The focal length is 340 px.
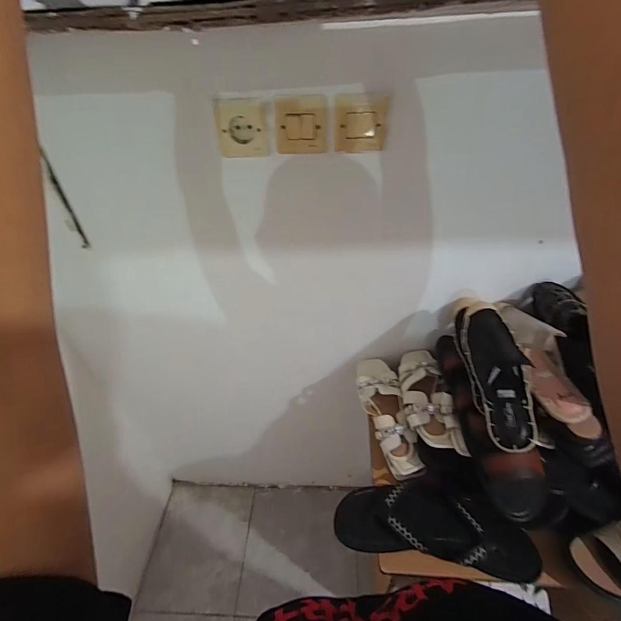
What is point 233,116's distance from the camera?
512 millimetres

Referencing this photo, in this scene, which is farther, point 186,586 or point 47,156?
point 186,586

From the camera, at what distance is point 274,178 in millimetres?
583

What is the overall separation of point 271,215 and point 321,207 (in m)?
0.095

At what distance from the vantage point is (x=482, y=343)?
1.957ft

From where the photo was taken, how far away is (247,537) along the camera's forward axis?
124.8 centimetres

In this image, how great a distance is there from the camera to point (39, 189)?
5.54 inches

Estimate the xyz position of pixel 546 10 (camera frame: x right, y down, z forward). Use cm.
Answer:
(9.2, -11.7, 13.4)

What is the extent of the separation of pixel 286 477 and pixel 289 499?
8.3cm

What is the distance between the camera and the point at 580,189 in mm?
148

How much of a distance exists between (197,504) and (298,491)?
395mm

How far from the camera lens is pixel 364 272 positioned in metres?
0.738

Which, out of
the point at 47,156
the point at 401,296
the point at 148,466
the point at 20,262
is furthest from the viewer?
the point at 148,466

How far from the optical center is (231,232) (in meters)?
0.656

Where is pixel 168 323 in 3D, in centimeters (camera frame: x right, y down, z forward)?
(-37.1, 3.3, 89.8)

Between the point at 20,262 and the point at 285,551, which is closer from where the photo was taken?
the point at 20,262

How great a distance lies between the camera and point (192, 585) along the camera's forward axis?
1.137 metres

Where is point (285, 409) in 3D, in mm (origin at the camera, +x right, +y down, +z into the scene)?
(-71, 281, 979)

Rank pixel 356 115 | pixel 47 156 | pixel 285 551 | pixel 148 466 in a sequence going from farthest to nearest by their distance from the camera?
pixel 285 551
pixel 148 466
pixel 47 156
pixel 356 115

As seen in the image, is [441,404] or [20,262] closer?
[20,262]

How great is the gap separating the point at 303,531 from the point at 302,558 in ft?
0.270

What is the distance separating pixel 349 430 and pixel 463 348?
834 mm

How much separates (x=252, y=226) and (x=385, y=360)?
0.454m
